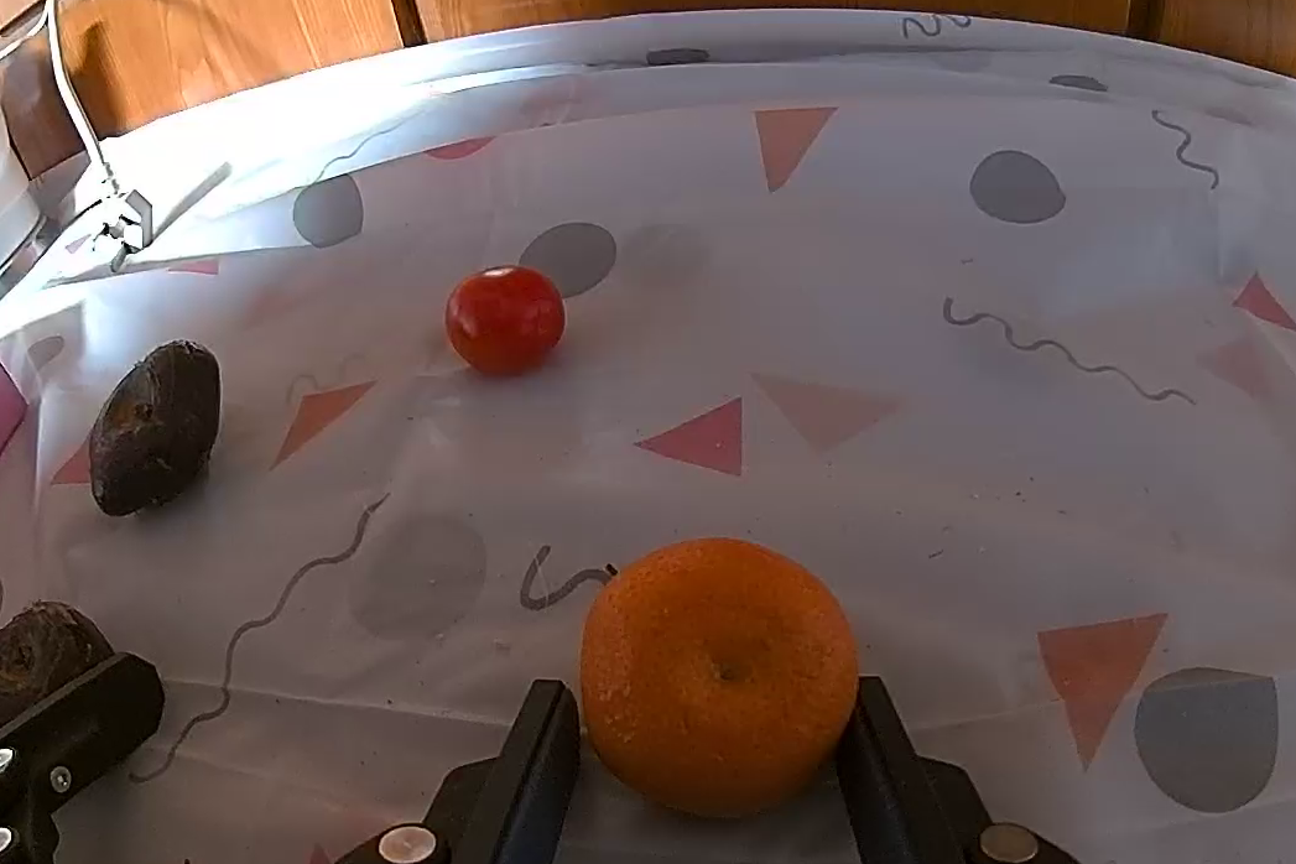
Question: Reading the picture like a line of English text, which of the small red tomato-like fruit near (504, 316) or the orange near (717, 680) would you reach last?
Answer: The orange.

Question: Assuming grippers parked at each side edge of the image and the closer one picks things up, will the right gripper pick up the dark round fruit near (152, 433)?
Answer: No.

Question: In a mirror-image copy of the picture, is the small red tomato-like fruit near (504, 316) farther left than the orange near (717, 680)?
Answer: No.

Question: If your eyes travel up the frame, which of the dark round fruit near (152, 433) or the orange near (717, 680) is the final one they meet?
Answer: The dark round fruit.

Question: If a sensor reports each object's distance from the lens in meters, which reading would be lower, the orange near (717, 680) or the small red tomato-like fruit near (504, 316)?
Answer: The orange.

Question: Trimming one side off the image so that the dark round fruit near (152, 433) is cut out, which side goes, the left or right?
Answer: Left.

